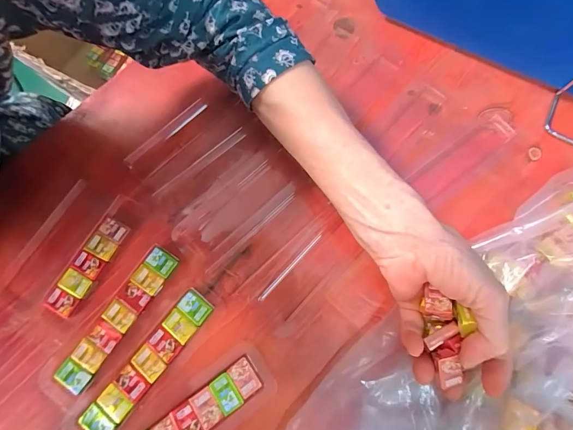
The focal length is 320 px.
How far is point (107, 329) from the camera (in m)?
0.253
